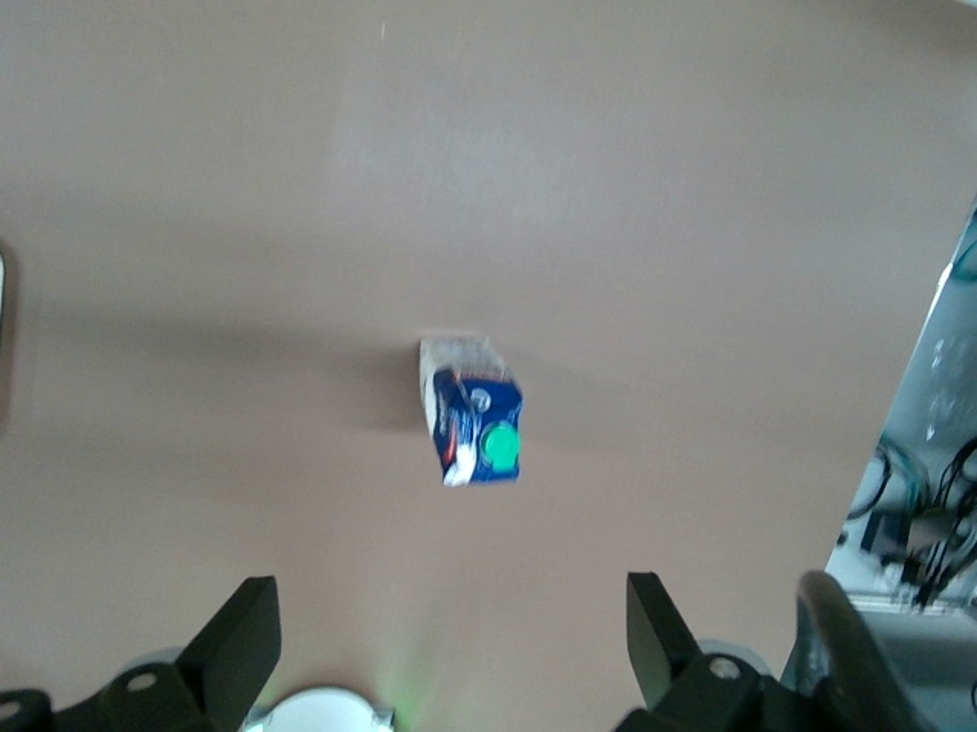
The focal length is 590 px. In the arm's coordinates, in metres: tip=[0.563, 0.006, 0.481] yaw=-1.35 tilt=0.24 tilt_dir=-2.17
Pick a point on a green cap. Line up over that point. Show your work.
Green cap: at (499, 438)
Where the gripper would land: (401, 296)
Offset right in the picture: about 0.067 m
Offset up in the picture: about -0.084 m
Picture right, in the arm's axes = (cos(yaw), sin(yaw)) = (cos(-1.35), sin(-1.35)) = (0.219, -0.976)
Picture up, in the arm's axes = (-sin(yaw), cos(yaw)) = (0.976, 0.219)
Move = offset right * picture right + offset up * picture up = 0.067 * (0.219, -0.976) + (-0.084) * (0.976, 0.219) = (-0.067, -0.084) m
Target = tip + move = (0.563, 0.006) + (-0.067, -0.084) = (0.496, -0.078) m
Distance to move = sqrt((-0.067)^2 + (-0.084)^2) = 0.107 m
Lined up to begin with (within 0.02 m)? 0.107 >= 0.02, so no
